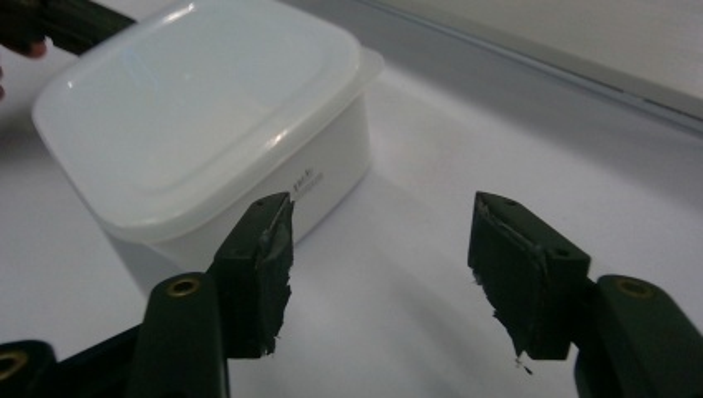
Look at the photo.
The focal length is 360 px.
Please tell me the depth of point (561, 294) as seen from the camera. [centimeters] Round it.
The depth is 7 cm.
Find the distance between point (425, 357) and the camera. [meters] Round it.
0.14 m, roughly.
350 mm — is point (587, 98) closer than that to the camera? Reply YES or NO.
YES
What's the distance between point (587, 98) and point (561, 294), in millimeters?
Close to 164 mm.
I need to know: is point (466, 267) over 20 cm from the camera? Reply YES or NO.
NO
